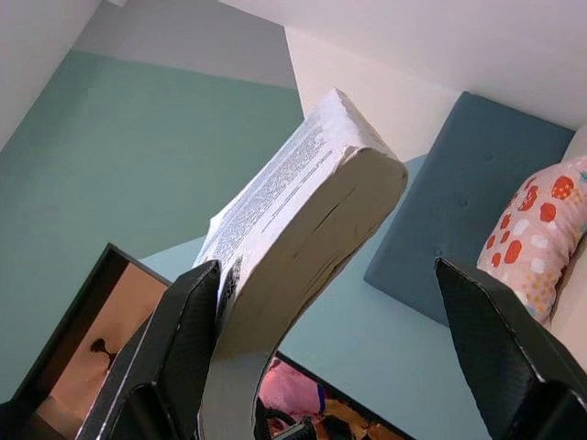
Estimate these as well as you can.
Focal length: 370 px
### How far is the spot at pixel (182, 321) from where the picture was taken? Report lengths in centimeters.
about 7.6 cm

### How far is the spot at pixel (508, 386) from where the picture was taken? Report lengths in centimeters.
about 7.4 cm

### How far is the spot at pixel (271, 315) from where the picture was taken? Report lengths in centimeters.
about 9.0 cm

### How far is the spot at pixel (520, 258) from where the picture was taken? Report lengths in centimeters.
about 94.3 cm

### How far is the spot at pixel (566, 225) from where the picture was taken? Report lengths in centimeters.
about 90.9 cm

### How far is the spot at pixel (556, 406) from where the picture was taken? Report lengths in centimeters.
about 6.6 cm

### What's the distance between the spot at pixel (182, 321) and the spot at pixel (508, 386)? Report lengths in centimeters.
about 6.6 cm

